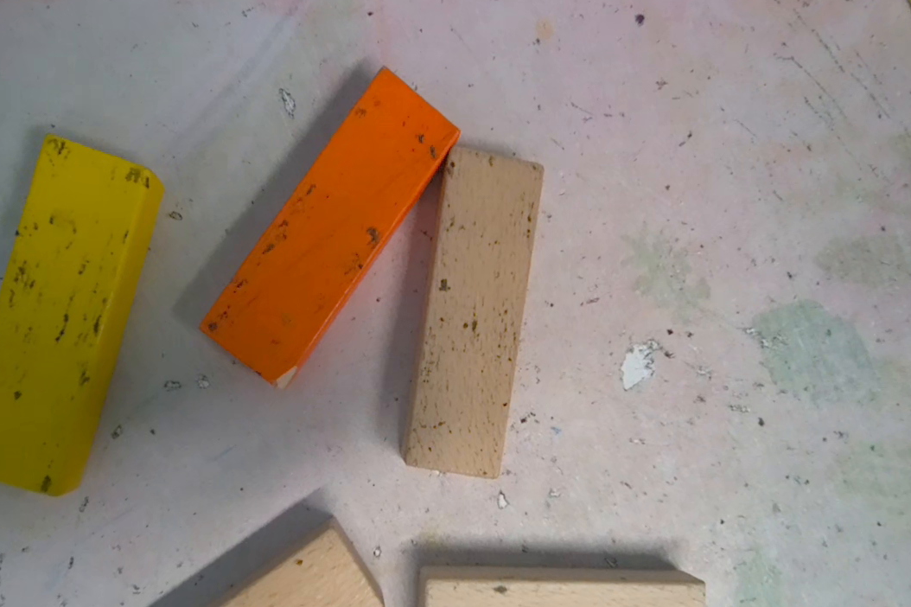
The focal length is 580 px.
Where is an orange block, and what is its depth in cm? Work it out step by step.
Location: (293, 284)
Endpoints: (240, 360), (422, 99)
Apparent size = √((422 - 240)² + (360 - 99)²) = 318 px
Actual size ≈ 8.7 cm
Distance from the camera = focal length · actual size / apparent size = 580 · 8.7 / 318 = 15.9 cm
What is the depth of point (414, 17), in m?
0.18
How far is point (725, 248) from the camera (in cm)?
19.2
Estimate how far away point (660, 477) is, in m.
0.19
